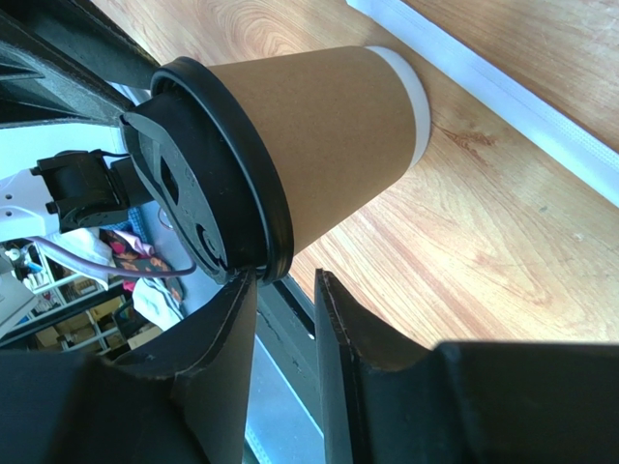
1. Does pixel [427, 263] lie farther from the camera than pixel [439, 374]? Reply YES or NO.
YES
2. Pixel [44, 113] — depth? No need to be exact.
Approximately 16 cm
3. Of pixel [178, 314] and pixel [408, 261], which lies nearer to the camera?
Pixel [408, 261]
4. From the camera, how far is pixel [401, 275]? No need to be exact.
Approximately 24 cm
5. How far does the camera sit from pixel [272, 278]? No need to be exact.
Approximately 14 cm
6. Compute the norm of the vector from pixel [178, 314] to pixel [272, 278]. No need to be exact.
Approximately 76 cm
